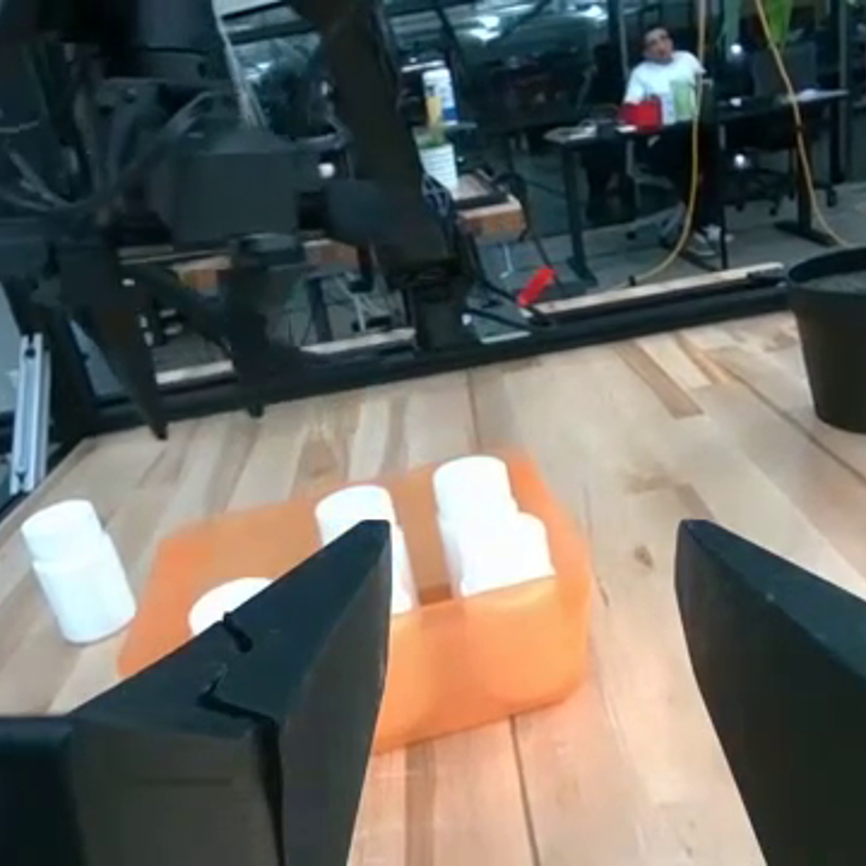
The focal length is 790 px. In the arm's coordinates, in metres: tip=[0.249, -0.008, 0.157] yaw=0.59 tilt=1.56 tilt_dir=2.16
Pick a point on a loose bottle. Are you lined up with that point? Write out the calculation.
Loose bottle: at (75, 571)
Where the gripper would land if lowered straight down: below the picture
Error right in the picture ≈ -0.253 m
Error up in the picture ≈ 0.268 m
Picture right, in the arm's axes = (cos(yaw), sin(yaw)) = (cos(0.59), sin(0.59)) = (0.831, 0.556)
Picture up, in the arm's axes = (-sin(yaw), cos(yaw)) = (-0.556, 0.831)
Move = error right × picture right + error up × picture up = -0.253 × (0.831, 0.556) + 0.268 × (-0.556, 0.831) = (-0.359, 0.082) m
Goal = tip + move = (0.249, -0.008) + (-0.359, 0.082) = (-0.110, 0.074) m
Length of the move = √((-0.359)² + 0.082²) = 0.368 m
Lined up (within 0.02 m)? 0.368 ≥ 0.02, so no
